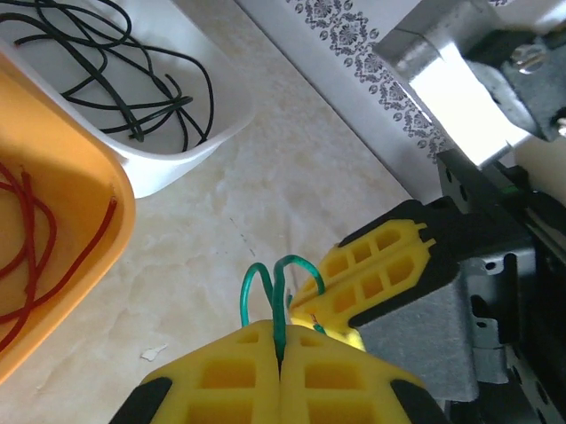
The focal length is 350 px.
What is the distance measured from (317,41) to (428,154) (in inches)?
10.26

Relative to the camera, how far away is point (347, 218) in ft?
1.326

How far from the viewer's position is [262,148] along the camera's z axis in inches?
14.83

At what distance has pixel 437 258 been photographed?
0.110 meters

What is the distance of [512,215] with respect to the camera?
113mm

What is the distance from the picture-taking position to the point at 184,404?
57 mm

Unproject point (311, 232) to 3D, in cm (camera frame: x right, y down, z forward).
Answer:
(2.8, 2.1, 35.0)

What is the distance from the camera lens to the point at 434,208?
0.434 feet

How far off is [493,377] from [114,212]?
178mm

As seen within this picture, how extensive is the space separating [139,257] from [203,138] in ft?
0.377

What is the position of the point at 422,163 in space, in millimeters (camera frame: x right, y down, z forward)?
(231, -80, 583)

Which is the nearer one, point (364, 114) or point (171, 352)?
point (171, 352)

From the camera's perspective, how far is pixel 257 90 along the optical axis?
43.4 centimetres

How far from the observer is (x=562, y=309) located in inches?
4.01

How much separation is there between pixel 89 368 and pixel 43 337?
71mm

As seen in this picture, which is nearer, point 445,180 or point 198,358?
point 198,358

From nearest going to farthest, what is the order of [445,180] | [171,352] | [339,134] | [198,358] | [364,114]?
1. [198,358]
2. [445,180]
3. [171,352]
4. [339,134]
5. [364,114]

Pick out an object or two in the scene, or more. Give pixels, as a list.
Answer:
- looping green cable [279, 310]
